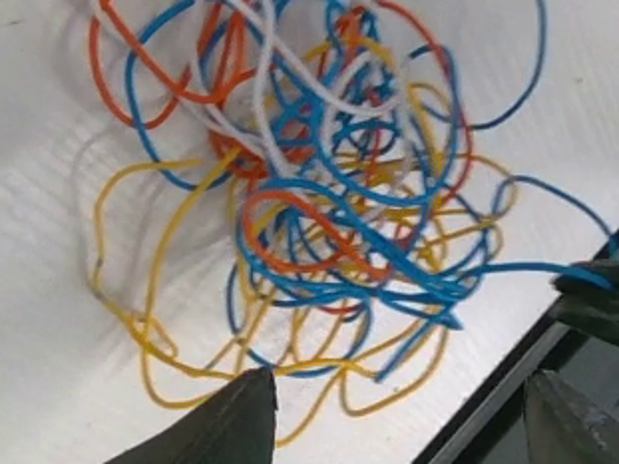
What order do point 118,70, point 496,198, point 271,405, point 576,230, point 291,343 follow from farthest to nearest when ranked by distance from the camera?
1. point 576,230
2. point 496,198
3. point 291,343
4. point 118,70
5. point 271,405

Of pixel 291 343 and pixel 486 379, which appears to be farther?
pixel 486 379

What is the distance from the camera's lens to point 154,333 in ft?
0.741

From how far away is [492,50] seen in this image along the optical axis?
25.2 cm

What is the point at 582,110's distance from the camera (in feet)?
0.950

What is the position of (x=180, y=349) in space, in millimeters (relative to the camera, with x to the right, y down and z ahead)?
(-38, 35, 233)

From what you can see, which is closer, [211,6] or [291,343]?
[211,6]

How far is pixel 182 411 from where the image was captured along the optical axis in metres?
0.243

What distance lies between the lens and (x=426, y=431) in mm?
319

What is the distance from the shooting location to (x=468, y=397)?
32.5cm

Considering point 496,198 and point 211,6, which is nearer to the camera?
point 211,6

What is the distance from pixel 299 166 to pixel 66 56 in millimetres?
63

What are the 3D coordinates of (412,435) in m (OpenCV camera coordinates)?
(0.042, 0.084, 0.314)

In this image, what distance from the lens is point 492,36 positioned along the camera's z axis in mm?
250

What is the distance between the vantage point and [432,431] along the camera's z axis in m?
0.322

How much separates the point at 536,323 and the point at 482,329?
0.036m

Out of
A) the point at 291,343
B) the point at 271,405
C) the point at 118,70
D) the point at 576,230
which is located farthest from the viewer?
the point at 576,230

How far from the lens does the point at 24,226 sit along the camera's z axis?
0.638ft

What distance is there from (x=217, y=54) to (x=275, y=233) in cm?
5.2

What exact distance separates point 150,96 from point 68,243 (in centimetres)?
4.2

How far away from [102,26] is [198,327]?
3.50 inches

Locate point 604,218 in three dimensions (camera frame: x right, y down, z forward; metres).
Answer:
(0.127, -0.006, 0.327)

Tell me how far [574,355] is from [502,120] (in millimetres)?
144
